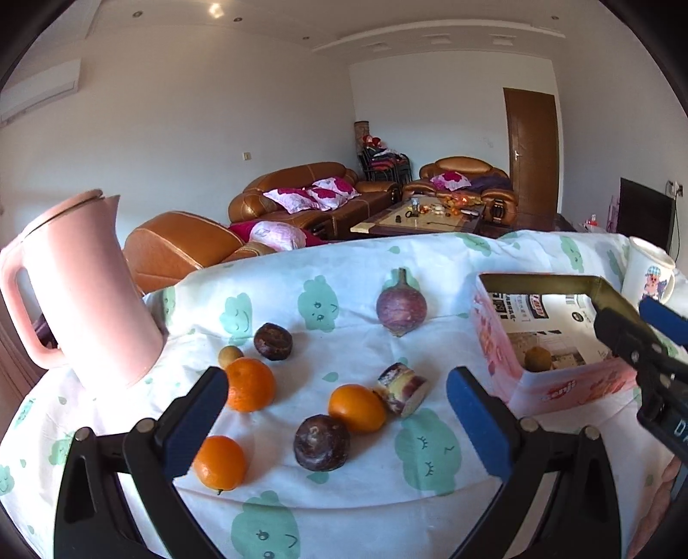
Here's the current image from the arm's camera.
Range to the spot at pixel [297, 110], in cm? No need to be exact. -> Approximately 284 cm
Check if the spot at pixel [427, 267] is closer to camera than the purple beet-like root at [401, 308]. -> No
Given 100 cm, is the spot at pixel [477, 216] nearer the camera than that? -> No
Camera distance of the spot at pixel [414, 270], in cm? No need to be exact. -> Approximately 29 cm
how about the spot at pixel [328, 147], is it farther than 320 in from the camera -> No
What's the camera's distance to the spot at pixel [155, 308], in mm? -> Approximately 315 mm
